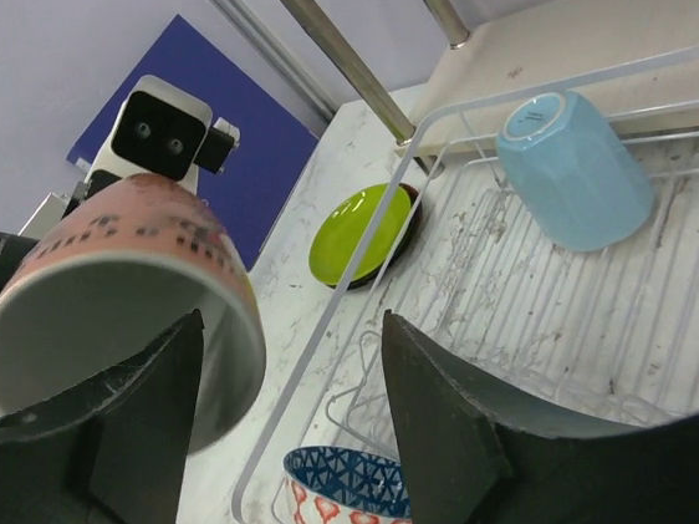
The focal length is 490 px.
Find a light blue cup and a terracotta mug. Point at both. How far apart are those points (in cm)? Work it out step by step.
Light blue cup: pixel (581, 184), depth ≈ 34.0 cm
Terracotta mug: pixel (142, 255), depth ≈ 10.6 cm
Gap in the image plane ≈ 23.9 cm
Depth gap = 34.0 - 10.6 = 23.4 cm
Distance = √(gap in the image plane² + depth gap²) = √(23.9² + 23.4²) = 33.4 cm
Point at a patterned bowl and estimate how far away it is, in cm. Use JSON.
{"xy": [332, 504], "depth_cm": 28.7}
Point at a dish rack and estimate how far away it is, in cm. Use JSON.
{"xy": [583, 330], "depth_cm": 37.2}
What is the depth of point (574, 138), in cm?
32.7
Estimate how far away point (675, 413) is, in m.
0.303
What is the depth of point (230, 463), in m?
0.568
